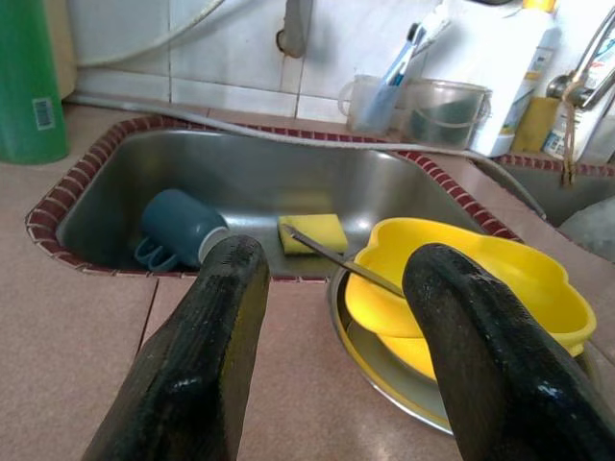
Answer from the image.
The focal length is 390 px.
**Question:** Work out how far point (x=464, y=110) is from the camera's viewpoint.
**Answer:** ~21.6 inches

**Question:** Which of the two, point (x=317, y=395) or the bowl at pixel (x=519, y=271), is further from the camera?
**Answer:** the bowl at pixel (x=519, y=271)

**Question:** Is point (x=16, y=419) nearer than 4.6 inches to the camera or not?
**Answer:** no

**Question:** Looking at this photo, what's the depth of point (x=310, y=374)?
**Answer:** ~8.0 inches

**Question:** How far off is point (x=34, y=408) from whoever took this picture?
**Answer:** ~6.5 inches

**Question:** For this photo, is point (x=161, y=15) or point (x=298, y=373) closer to the camera?
**Answer:** point (x=298, y=373)

**Question:** need distance the bowl at pixel (x=519, y=271) to point (x=317, y=395)
**Answer:** ~5.8 inches

